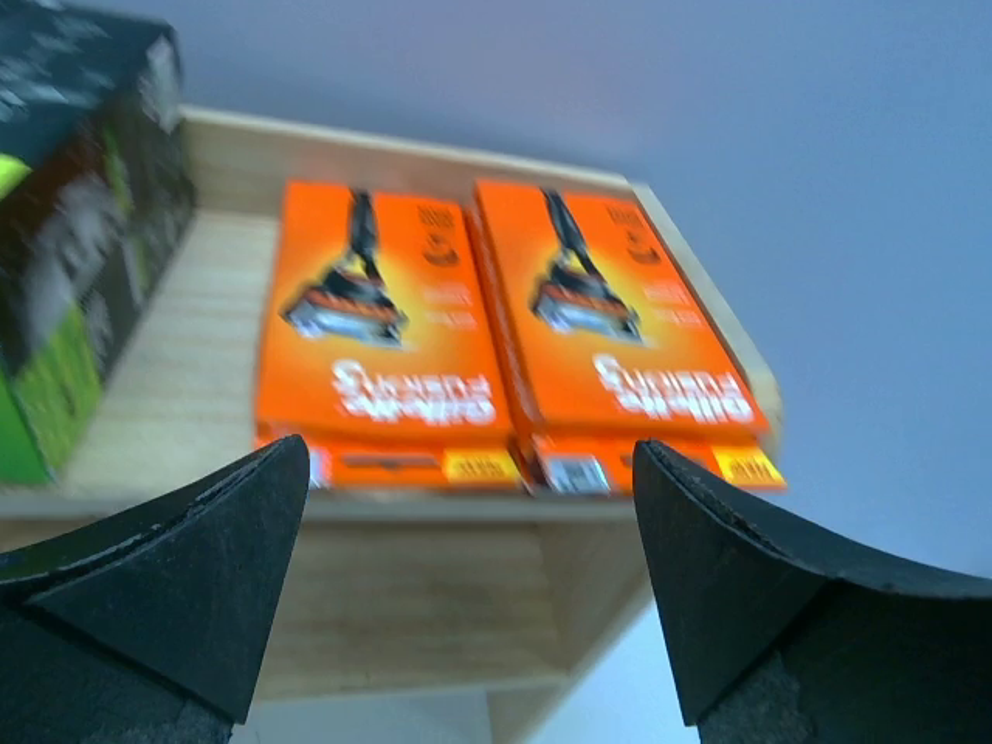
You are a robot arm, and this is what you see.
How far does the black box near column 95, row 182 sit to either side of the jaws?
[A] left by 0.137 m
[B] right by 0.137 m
A
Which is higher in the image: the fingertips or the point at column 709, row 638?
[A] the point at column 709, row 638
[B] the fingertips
B
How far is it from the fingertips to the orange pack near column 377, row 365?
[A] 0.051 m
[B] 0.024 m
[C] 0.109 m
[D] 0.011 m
C
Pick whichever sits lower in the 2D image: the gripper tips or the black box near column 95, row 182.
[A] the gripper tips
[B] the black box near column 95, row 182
A
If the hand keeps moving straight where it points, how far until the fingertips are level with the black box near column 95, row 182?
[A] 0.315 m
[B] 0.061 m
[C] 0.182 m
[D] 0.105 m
D
